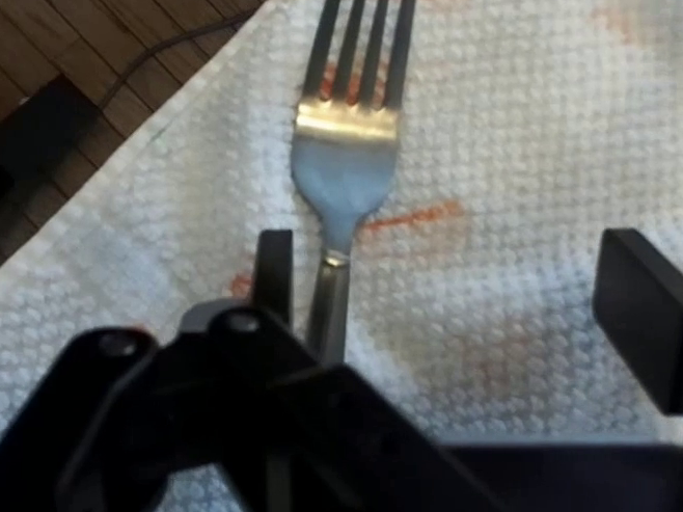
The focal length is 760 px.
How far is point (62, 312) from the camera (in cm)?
18.7
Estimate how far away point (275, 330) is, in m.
0.119
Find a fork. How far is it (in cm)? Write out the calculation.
Position in the image: (344, 138)
Edge pixels: (294, 123), (397, 136)
Apparent span = √((397 − 294)² + (136 − 123)²) = 104 px
True span ≈ 2.7 cm
Distance from the camera = focal length × true span ÷ apparent span = 760 × 2.7 ÷ 104 = 19.7 cm
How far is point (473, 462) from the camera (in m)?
0.092
